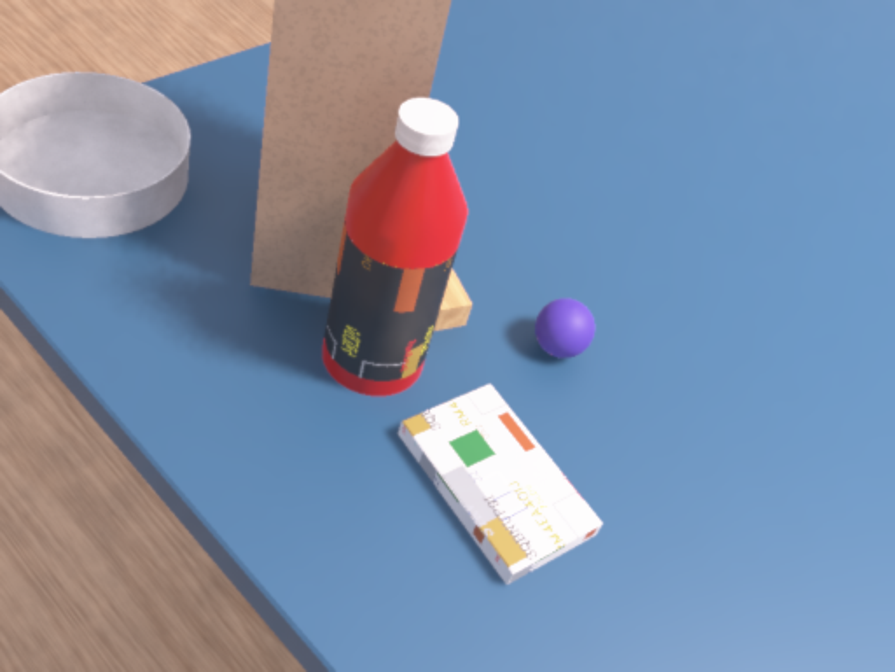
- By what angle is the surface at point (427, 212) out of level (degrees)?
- 62 degrees
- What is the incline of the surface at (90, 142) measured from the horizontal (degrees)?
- 0 degrees
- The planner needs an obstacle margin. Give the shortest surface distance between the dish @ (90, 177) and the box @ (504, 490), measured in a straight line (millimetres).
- 229 mm
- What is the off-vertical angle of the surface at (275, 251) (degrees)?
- 0 degrees
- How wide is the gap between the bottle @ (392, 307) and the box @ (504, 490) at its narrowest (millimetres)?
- 27 mm
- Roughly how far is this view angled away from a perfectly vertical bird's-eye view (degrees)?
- 43 degrees
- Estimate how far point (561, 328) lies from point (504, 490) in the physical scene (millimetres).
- 124 mm
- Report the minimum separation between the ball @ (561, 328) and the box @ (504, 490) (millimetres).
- 52 mm
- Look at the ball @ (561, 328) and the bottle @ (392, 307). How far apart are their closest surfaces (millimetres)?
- 75 mm
